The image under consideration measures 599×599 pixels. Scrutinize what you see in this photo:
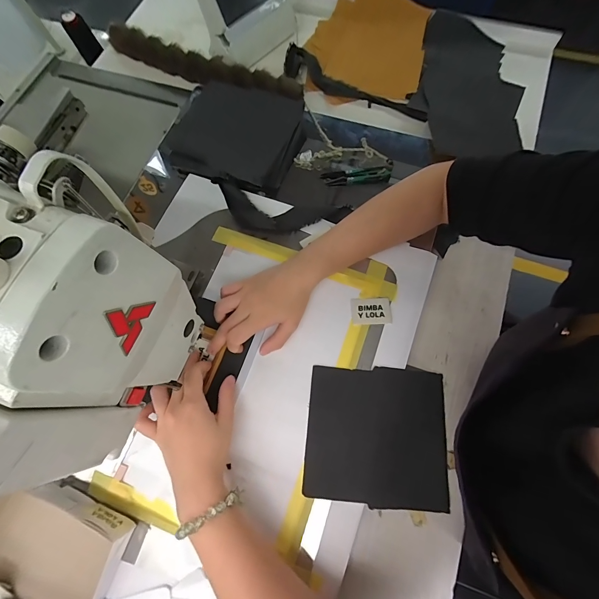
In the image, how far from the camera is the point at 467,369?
1.280ft

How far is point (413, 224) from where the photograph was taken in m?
0.389

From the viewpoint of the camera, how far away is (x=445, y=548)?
1.113 ft

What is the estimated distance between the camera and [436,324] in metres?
0.405

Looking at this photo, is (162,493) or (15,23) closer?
(162,493)

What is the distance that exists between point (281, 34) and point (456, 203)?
1.667 ft

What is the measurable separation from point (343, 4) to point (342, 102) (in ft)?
0.753

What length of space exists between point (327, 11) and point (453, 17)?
23.9cm

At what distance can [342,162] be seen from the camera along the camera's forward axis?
48.1cm

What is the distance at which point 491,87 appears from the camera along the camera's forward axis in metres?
0.539

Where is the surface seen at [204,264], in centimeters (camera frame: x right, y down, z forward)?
(-13.3, -4.9, 42.7)

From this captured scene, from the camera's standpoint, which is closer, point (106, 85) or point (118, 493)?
point (118, 493)

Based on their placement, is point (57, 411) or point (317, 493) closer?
point (57, 411)

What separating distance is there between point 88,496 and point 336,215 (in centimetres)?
45.8

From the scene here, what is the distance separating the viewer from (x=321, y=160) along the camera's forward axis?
47.2 centimetres

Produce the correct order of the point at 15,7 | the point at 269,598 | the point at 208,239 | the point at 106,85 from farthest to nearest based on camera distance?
the point at 15,7 > the point at 106,85 > the point at 208,239 > the point at 269,598

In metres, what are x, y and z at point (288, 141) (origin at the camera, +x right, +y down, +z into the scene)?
(-0.018, -0.249, 0.483)

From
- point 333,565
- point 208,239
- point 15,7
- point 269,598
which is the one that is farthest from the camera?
point 15,7

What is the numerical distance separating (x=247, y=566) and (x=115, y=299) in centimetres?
26.1

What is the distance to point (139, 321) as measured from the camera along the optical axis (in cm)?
20.2

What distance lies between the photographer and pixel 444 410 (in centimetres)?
37.5

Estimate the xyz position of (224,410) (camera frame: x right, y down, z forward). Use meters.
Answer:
(-0.084, 0.124, 0.341)

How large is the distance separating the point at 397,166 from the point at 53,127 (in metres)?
0.518
